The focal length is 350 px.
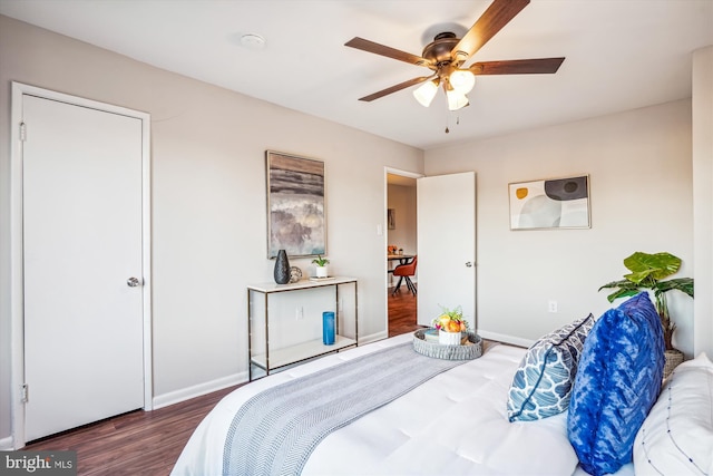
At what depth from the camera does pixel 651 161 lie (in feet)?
10.4

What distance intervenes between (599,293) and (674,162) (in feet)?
4.32

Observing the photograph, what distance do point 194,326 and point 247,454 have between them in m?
1.67

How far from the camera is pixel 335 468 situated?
1.01 meters

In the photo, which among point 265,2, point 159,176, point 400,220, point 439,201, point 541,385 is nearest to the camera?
point 541,385

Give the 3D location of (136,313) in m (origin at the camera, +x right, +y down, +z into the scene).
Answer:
(-1.48, 0.51, 2.37)

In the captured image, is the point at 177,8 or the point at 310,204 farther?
the point at 310,204

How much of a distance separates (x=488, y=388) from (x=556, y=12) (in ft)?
6.27

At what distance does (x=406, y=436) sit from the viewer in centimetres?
113

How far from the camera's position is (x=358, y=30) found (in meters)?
2.02

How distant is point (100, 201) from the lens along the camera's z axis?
2.22m

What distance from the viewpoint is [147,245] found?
94.5 inches

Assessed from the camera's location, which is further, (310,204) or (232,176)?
(310,204)

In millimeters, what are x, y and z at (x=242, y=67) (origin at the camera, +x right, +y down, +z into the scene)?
(-793, -1183, 2447)

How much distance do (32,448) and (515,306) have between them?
4.13 m

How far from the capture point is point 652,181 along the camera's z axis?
318 cm

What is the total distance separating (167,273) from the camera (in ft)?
8.24

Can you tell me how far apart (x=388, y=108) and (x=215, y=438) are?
9.43 feet

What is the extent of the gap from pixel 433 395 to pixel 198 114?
2.51m

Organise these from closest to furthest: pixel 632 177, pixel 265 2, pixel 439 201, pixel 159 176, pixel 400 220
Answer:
pixel 265 2
pixel 159 176
pixel 632 177
pixel 439 201
pixel 400 220

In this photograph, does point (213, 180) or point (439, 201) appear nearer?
point (213, 180)

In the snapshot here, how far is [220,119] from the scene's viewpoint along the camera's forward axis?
2785 mm

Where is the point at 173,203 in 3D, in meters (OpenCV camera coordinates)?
(-1.32, -0.25, 2.53)
